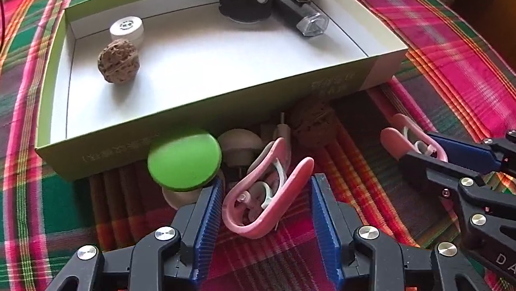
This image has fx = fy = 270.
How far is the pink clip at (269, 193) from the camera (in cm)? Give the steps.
Actual size ≈ 2.3 cm
Edge pixels: (246, 176), (288, 207)
Size in the image = √((288 − 246)² + (207 − 176)²) = 52 px
Distance from the camera = focal length × actual size / size in the image = 270 × 2.3 / 52 = 11.9 cm
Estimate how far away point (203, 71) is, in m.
0.184
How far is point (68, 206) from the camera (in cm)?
11.6
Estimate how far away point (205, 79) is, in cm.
17.9
